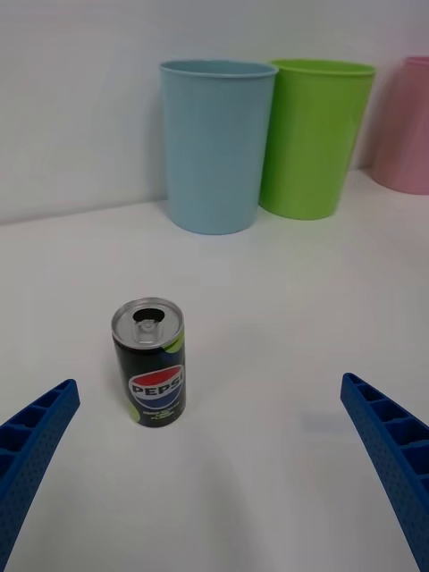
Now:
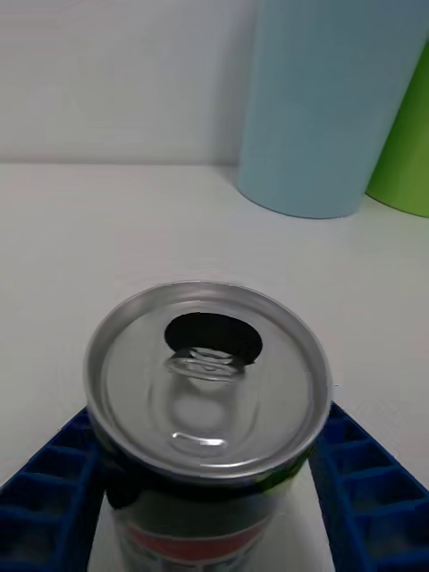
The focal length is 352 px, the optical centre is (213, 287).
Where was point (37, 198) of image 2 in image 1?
[32, 250]
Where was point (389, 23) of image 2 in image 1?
[239, 119]
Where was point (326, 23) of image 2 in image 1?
[203, 122]
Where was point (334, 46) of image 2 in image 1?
[210, 133]
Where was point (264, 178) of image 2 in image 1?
[185, 211]
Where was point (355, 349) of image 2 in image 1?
[241, 312]
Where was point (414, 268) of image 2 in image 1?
[283, 258]
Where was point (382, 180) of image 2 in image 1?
[268, 196]
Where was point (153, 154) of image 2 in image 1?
[105, 200]
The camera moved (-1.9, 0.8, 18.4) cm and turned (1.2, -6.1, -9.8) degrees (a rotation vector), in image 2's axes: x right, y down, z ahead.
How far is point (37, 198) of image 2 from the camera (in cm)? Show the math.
In image 1: (32, 250)
Lens distortion: small
Without the rotation = (32, 250) rotated by (-1.2, 6.1, 9.8) degrees = (85, 233)
Parallax in x = 85 - 37 = 48 px
Pixels from centre = 85 - 213 = -128 px
Depth = (focal length * move right - pixels from centre * move ahead) / parallax = (352 * (-1.9) - (-128) * 18.4) / 48 = (-668.8 - (-2355.2)) / 48 = 1686.4 / 48 = 35.1 cm
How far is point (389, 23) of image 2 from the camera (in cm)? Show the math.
In image 1: (239, 119)
Lens distortion: small
Without the rotation = (239, 119) rotated by (-1.2, 6.1, 9.8) degrees = (305, 135)
Parallax in y = 135 - 23 = 112 px
Pixels from centre = 135 - 287 = -152 px
Depth = (focal length * move down - pixels from centre * move ahead) / parallax = (352 * 0.8 - (-152) * 18.4) / 112 = (281.6 - (-2796.8)) / 112 = 3078.4 / 112 = 27.5 cm
